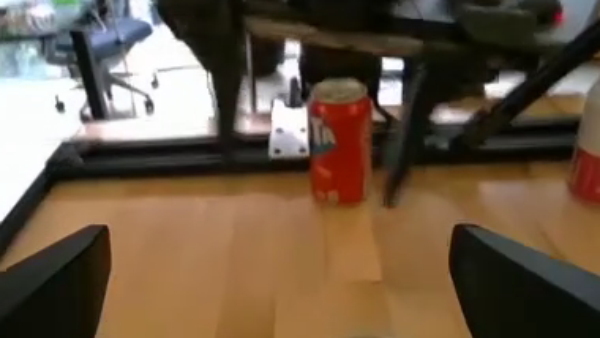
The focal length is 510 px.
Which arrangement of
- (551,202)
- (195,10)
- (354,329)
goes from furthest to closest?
(551,202)
(354,329)
(195,10)

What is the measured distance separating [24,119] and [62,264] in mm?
3281

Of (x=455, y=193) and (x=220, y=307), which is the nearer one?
(x=220, y=307)

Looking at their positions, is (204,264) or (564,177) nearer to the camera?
(204,264)

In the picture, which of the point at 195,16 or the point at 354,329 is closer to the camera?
the point at 195,16

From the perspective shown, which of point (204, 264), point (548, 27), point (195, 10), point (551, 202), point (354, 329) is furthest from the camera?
point (548, 27)

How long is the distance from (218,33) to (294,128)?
1.374 ft

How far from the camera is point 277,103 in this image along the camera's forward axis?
0.744 m

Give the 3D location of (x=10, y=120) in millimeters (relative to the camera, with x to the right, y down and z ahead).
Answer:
(-1779, -295, 2912)

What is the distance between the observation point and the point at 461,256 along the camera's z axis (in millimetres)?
106

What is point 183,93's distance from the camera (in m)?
3.078

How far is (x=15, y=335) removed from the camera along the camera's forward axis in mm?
65

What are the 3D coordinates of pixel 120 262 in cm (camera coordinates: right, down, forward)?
(-17.8, 9.3, 48.8)

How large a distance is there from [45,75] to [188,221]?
10.883 feet

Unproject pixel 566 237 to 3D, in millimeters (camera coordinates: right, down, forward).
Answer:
(238, 62, 503)

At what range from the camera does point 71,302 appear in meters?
0.083

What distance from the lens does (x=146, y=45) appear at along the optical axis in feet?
10.786

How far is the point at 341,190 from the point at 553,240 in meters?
0.195

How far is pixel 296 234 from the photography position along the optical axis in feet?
1.704

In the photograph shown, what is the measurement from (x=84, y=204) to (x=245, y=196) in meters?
0.193

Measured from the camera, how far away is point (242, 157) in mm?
624

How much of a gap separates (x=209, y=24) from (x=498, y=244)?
194 mm

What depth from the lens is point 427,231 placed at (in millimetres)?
515
